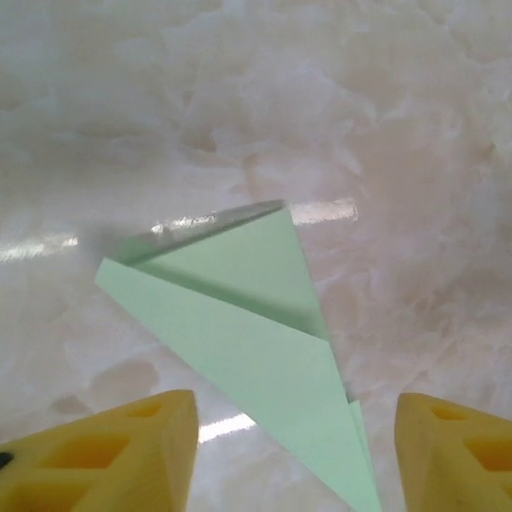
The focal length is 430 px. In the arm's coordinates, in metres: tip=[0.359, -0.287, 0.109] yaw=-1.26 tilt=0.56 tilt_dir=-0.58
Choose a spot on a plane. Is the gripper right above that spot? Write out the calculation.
Plane: at (249, 329)
Going straight down, the gripper lands at: (200, 316)
Error right in the image ~ 0.022 m
Error up in the image ~ -0.008 m
Image right, in the arm's axes = (cos(yaw), sin(yaw)) = (cos(-1.26), sin(-1.26)) = (0.306, -0.952)
Image up, in the arm's axes = (-sin(yaw), cos(yaw)) = (0.952, 0.306)
Move = error right * image right + error up * image up = 0.022 * (0.306, -0.952) + (-0.008) * (0.952, 0.306) = (-0.001, -0.023) m
Goal = tip + move = (0.359, -0.287) + (-0.001, -0.023) = (0.358, -0.310) m
Distance to move = sqrt((-0.001)**2 + (-0.023)**2) = 0.023 m
Lined up (within 0.02 m)? 0.023 >= 0.02, so no
